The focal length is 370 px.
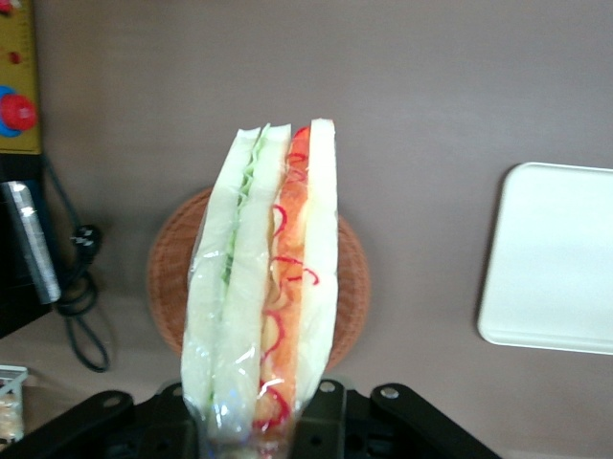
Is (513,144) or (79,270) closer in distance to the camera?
(513,144)

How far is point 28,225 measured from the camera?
1.420 ft

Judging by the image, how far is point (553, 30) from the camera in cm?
47.0

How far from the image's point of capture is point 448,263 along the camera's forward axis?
1.744 ft

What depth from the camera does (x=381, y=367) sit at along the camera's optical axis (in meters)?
0.566

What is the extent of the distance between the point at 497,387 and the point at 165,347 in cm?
51.4

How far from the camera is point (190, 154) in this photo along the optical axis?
0.512 metres

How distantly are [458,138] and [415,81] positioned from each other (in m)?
0.095

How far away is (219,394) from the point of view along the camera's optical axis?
0.110 metres

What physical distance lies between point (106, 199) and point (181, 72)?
0.207m

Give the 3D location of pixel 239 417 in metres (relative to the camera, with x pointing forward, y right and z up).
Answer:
(0.107, -0.020, -0.053)

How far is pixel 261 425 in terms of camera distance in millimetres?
107

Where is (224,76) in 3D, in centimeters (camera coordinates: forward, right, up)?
(49.1, -11.2, 21.1)

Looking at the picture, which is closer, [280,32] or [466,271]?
[280,32]

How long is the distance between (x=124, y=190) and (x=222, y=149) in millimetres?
153

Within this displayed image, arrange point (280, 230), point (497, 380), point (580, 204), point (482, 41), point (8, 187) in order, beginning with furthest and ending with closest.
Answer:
point (497, 380), point (580, 204), point (482, 41), point (8, 187), point (280, 230)

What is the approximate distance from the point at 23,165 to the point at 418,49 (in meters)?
0.531

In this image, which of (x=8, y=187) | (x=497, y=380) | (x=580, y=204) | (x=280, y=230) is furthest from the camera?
(x=497, y=380)

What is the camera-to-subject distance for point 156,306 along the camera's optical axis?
1.645 feet

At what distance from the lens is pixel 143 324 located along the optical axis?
56.3 centimetres

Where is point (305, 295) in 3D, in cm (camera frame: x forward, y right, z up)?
(12.9, -0.1, -2.1)

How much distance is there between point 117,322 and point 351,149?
0.434m

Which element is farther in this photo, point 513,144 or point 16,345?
point 16,345
